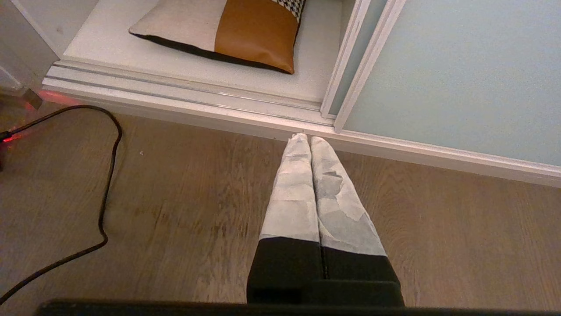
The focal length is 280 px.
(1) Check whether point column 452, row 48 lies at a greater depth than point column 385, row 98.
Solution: no
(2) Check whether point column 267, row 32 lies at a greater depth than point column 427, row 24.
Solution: yes
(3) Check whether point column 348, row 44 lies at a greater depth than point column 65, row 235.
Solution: no
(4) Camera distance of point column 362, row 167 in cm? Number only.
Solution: 80.6
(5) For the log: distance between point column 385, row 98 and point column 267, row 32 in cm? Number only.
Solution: 35.1
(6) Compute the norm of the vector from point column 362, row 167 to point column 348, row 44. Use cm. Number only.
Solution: 38.4
